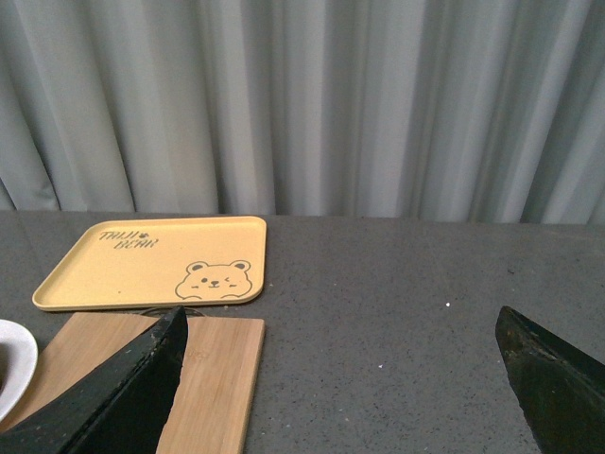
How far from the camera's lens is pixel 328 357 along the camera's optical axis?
1.364ft

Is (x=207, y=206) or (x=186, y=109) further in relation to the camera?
(x=207, y=206)

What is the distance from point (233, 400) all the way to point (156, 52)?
50.3 cm

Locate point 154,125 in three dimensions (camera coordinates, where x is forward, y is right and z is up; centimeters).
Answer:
(62.9, -24.9, 17.9)

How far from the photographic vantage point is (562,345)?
82mm

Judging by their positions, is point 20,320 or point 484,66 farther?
point 484,66

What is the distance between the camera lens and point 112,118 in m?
0.652

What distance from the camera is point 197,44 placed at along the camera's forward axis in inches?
23.14

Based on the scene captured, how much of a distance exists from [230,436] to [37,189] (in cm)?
63.7

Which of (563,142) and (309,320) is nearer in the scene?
(309,320)

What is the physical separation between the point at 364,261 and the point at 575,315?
0.280 m

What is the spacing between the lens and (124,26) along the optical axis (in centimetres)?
55.6

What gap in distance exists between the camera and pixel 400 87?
0.600m

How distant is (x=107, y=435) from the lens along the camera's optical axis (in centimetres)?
6.7

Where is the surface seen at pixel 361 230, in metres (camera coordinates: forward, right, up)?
(0.667, 0.104, 0.003)

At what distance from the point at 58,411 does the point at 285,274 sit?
19.10 inches

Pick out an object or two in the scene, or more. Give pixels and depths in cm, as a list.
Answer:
- tray (151, 260): 58.3 cm
- board (208, 378): 36.5 cm

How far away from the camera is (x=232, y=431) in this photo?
0.324 m
